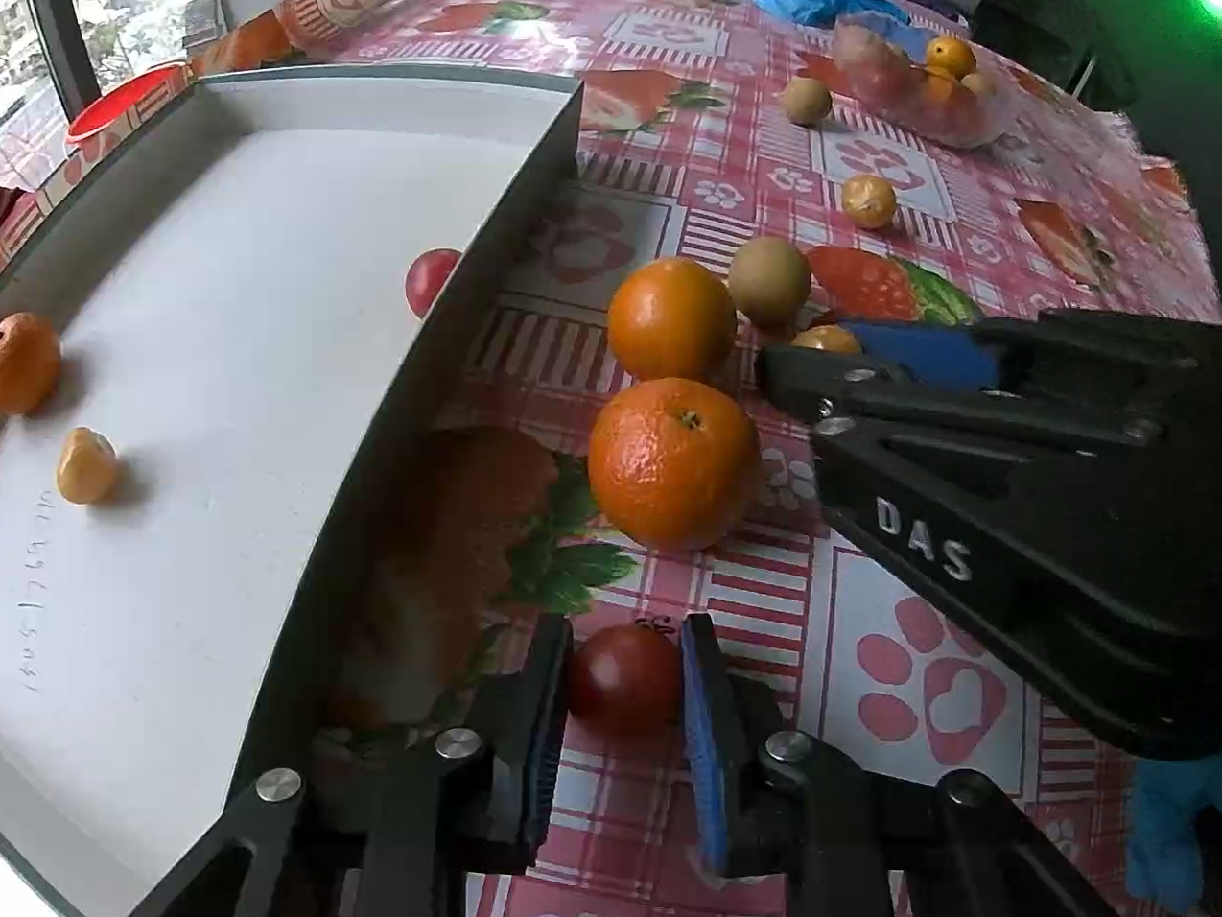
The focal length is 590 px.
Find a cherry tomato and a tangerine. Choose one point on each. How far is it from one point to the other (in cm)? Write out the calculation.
Cherry tomato: at (627, 670), depth ≈ 10.9 cm
Tangerine: at (669, 450), depth ≈ 11.9 cm
Offset in the image plane ≈ 4.3 cm
Depth offset = 11.9 - 10.9 = 1.0 cm
Total distance = sqrt(offset in the image plane^2 + depth offset^2) = sqrt(4.3^2 + 1.0^2) = 4.4 cm
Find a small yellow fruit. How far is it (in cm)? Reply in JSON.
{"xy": [867, 199], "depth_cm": 20.1}
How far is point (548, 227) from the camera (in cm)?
19.4
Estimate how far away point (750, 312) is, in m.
0.17
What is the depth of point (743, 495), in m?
0.13
